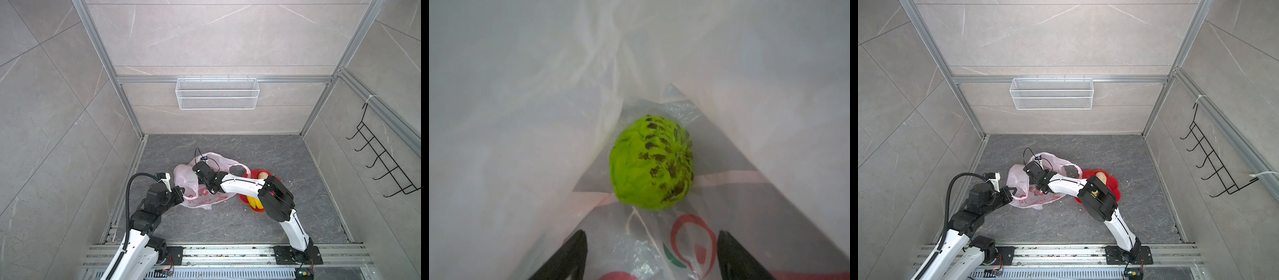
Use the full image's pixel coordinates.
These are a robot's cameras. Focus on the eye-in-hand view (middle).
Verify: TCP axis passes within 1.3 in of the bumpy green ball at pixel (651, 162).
yes
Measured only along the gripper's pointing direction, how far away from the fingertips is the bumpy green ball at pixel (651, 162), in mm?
43
